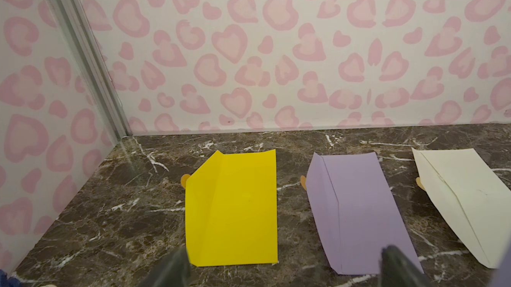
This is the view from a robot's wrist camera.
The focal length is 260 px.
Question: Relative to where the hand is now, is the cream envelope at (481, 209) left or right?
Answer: Right.

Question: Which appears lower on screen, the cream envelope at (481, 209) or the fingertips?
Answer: The fingertips.

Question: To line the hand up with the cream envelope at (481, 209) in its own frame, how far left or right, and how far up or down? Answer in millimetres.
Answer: Right by 312 millimetres, then down by 220 millimetres.

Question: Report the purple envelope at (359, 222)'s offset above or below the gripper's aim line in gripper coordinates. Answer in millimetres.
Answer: Down by 230 millimetres.

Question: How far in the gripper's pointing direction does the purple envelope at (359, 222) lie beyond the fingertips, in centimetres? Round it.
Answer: Roughly 22 centimetres.

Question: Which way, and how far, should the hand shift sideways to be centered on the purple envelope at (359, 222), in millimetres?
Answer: Right by 116 millimetres.

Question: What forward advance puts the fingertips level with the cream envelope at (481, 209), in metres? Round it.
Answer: Roughly 0.23 metres.

